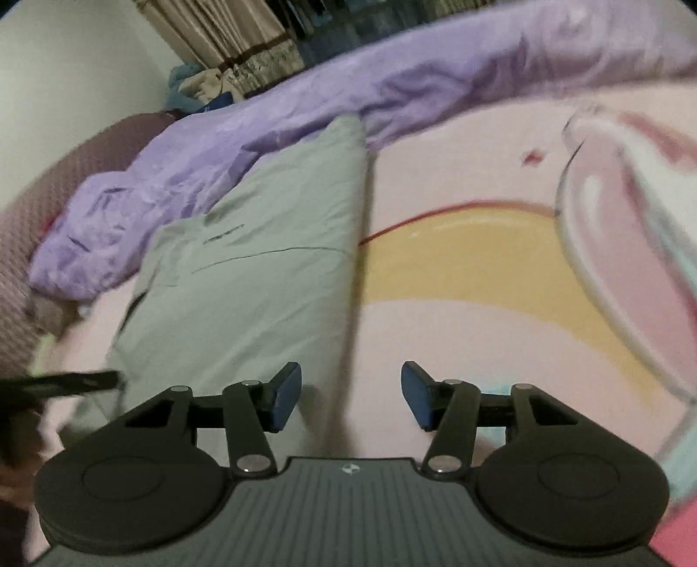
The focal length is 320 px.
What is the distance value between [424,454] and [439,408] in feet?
0.197

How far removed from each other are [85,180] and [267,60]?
1.564 m

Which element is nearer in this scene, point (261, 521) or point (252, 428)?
point (261, 521)

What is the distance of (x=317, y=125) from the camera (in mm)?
415

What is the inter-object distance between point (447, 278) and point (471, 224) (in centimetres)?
5.0

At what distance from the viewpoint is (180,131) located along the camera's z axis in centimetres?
124.7

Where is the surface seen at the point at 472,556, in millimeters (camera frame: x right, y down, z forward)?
(17, 38, 32)

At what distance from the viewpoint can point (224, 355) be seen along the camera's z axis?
0.177 meters

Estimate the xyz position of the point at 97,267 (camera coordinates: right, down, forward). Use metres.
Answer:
(-0.576, -0.050, 0.566)

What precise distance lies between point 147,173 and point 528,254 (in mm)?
1236

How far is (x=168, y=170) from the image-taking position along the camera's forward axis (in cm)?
66.0

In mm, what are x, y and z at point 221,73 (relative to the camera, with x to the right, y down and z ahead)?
(-931, -1536, 1798)

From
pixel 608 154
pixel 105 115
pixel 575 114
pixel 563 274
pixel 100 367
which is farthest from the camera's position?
pixel 105 115

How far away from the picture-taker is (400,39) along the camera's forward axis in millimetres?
489

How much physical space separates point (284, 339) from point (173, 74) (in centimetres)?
274.3

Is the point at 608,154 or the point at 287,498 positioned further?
the point at 608,154

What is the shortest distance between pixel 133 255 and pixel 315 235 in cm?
45.5

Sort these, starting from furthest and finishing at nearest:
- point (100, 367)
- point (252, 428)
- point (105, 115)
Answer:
point (105, 115)
point (100, 367)
point (252, 428)

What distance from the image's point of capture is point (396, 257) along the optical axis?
0.227 meters

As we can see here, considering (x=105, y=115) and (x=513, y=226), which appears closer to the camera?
(x=513, y=226)

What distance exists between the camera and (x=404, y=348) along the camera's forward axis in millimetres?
177

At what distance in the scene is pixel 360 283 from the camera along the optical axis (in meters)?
0.226

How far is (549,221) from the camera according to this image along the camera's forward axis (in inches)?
7.28
